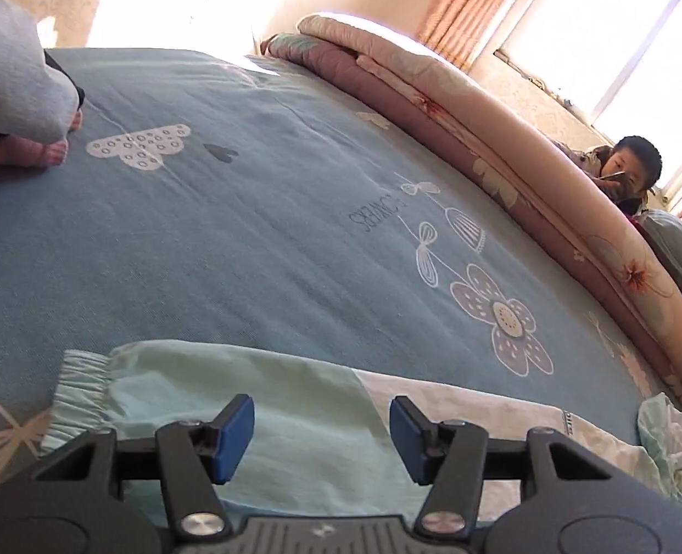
**Camera-wise, the spot at pixel (478, 31) or the spot at pixel (213, 108), which is closer?**
The spot at pixel (213, 108) is closest.

**How much farther from the camera is the spot at pixel (659, 308) than the spot at pixel (342, 161)?**
I'd say 7.2 in.

**If I'm looking through this camera, how far away is the spot at pixel (15, 253)?**
I'd say 8.2 in.

